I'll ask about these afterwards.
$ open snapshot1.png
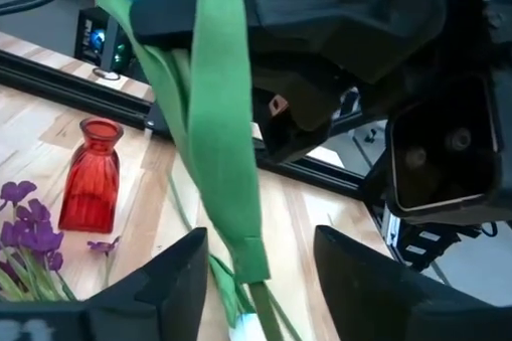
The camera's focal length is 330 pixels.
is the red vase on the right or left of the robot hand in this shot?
Left.
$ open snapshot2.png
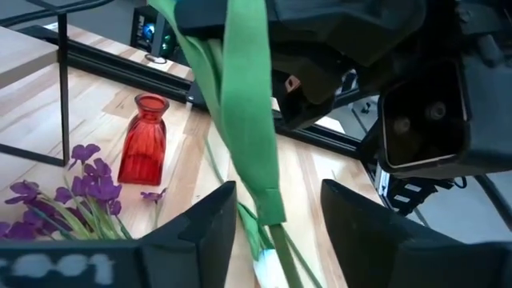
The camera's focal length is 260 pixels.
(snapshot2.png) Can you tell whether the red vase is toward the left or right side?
Left.
